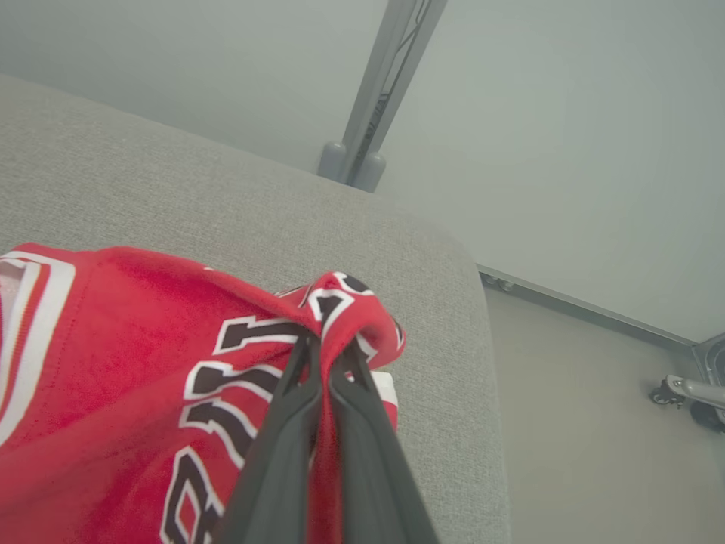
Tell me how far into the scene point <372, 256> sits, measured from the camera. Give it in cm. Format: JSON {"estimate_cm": 34.0}
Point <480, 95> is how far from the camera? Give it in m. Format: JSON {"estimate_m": 0.545}
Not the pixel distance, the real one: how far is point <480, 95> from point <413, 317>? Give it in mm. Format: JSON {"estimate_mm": 384}
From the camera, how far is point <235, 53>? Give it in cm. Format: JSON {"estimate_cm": 54.9}
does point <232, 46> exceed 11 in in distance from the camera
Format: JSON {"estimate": true}
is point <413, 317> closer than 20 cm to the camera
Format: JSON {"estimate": false}
